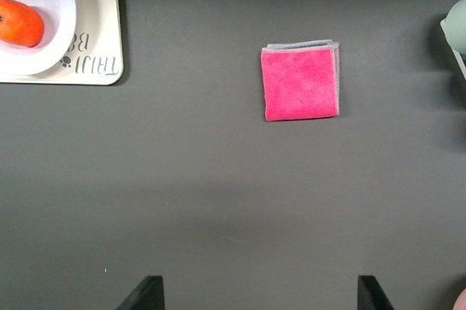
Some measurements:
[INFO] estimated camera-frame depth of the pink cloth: 53cm
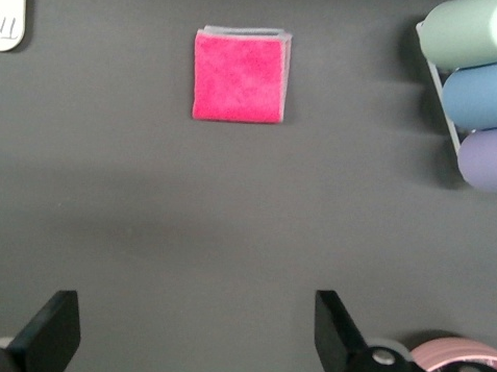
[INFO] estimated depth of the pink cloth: 52cm
